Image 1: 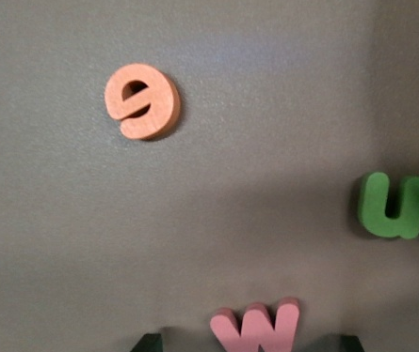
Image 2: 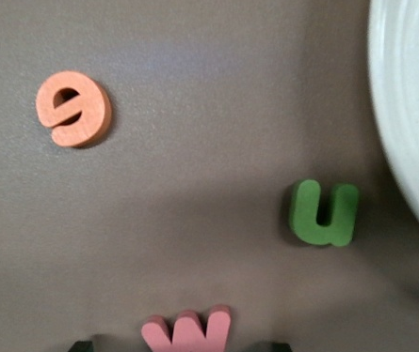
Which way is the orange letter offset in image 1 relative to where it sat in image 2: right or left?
right

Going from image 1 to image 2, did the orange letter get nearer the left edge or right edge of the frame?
left edge

